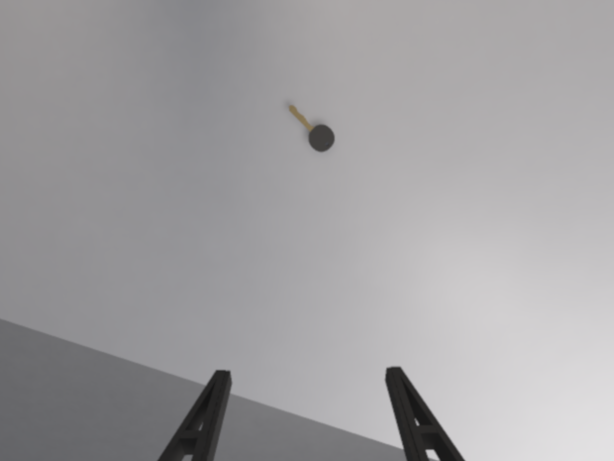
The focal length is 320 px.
How far into the scene is the key at pixel (316, 133), counting from the camera (meters)? Digits only. 0.334
Give me the depth of the spot at (20, 158). I need it in meters. Digits only. 0.341
The spot at (381, 247) and the spot at (168, 45): which one is nearer to the camera? spot at (168, 45)
